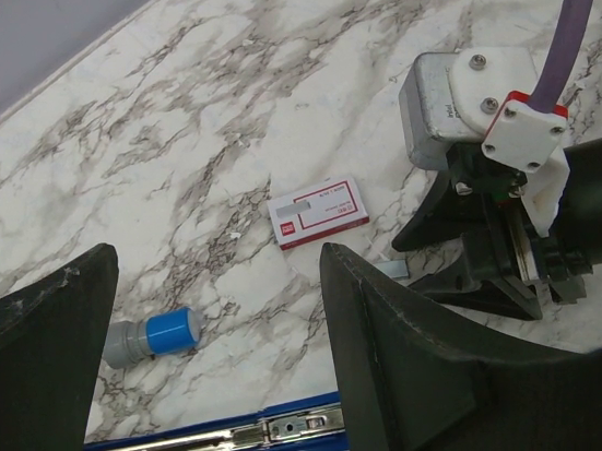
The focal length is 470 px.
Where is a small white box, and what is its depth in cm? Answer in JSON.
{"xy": [318, 211], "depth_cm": 35.1}
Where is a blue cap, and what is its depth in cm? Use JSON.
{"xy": [173, 328], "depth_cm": 32.7}
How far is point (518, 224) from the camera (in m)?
0.204
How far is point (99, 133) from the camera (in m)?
0.474
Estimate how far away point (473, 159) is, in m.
0.168
